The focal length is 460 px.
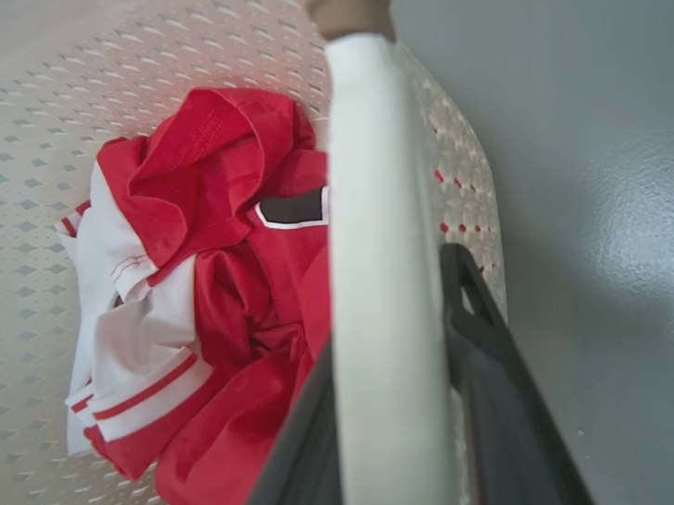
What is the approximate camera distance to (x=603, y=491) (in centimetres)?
18.5

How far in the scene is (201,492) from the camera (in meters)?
0.182

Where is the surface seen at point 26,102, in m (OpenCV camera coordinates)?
(-0.141, -0.069, 0.219)

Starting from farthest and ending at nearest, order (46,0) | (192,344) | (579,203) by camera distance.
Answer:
1. (192,344)
2. (579,203)
3. (46,0)

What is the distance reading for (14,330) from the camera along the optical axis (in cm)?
27.0

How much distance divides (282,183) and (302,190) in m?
0.010

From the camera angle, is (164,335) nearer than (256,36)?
No

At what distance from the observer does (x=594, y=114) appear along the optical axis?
177 mm

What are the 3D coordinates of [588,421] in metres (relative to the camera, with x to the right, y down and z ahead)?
(0.108, 0.074, 0.187)

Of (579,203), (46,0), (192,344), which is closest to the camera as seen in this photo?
(46,0)

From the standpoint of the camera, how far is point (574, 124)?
7.14 inches

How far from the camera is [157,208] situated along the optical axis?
8.68 inches

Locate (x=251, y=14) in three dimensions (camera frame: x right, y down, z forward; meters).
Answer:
(-0.030, -0.085, 0.160)

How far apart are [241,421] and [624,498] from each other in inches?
6.36

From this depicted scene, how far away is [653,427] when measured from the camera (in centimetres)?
17.4

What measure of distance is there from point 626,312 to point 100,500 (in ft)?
0.885

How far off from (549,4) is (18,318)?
1.039 feet

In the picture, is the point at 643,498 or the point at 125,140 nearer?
the point at 643,498

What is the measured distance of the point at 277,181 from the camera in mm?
212

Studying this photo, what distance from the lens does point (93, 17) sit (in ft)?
0.554

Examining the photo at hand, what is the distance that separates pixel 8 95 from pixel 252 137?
0.108 meters

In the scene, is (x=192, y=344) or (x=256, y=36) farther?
(x=192, y=344)

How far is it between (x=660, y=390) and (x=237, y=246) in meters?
0.194
